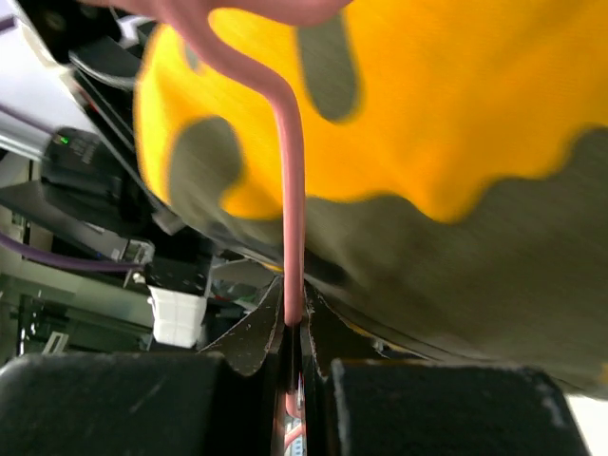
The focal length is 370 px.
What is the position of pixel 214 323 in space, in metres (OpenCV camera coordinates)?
(-0.130, 0.134, 0.540)

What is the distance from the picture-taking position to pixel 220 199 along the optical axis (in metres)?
0.129

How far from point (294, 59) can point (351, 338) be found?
0.073 metres

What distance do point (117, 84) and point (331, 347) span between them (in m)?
0.158

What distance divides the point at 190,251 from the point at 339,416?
28.4cm

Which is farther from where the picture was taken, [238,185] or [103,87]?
[103,87]

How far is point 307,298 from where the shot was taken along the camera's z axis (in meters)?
0.113

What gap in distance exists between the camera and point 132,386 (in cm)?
3.2

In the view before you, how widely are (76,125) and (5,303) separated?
4.990 m

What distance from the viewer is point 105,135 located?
200 mm

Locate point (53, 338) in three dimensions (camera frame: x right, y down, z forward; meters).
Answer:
(-3.041, 1.306, 4.471)

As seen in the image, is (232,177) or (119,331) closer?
(232,177)

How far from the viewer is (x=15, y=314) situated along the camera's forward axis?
14.550ft

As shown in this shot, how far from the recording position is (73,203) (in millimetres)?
255

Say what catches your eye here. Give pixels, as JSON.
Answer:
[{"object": "camouflage cloth", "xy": [446, 123]}]

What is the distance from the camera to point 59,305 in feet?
15.249

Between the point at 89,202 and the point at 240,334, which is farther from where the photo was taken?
the point at 89,202

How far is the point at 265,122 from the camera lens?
11.3 centimetres
